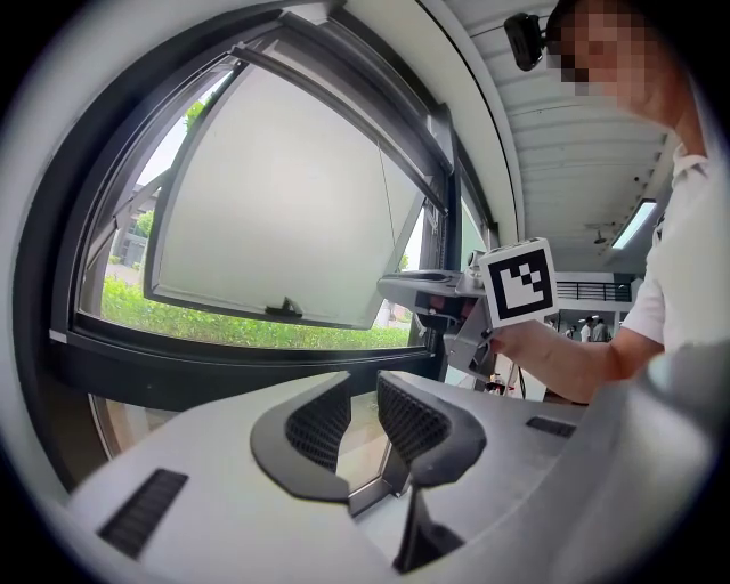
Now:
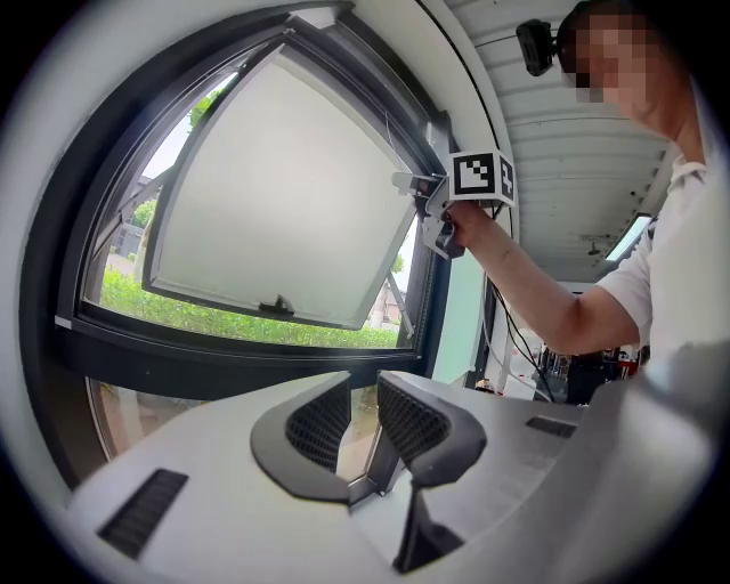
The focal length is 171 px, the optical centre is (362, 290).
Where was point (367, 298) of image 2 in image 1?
[375, 296]
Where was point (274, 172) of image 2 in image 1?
[274, 172]
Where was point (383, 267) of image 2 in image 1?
[391, 264]
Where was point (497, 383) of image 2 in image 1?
[508, 378]
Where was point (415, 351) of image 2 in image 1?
[428, 350]
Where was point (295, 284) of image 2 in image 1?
[302, 286]
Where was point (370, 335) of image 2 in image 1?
[378, 334]
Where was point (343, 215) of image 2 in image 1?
[348, 212]
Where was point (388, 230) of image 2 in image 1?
[394, 227]
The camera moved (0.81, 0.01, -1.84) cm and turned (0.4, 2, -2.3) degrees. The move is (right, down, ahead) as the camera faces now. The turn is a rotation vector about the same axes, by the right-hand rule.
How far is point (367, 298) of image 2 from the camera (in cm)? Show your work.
Match in image 1: (375, 296)
Lens distortion: small
Without the rotation = (375, 296) rotated by (-0.4, -2, 2.3) degrees = (369, 298)
Parallax in x = 369 - 367 = 2 px, too small to triangulate
Estimated depth: about 78.2 cm
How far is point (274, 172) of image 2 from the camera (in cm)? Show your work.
Match in image 1: (274, 172)
Lens distortion: too large to triangulate
Estimated depth: about 40.4 cm
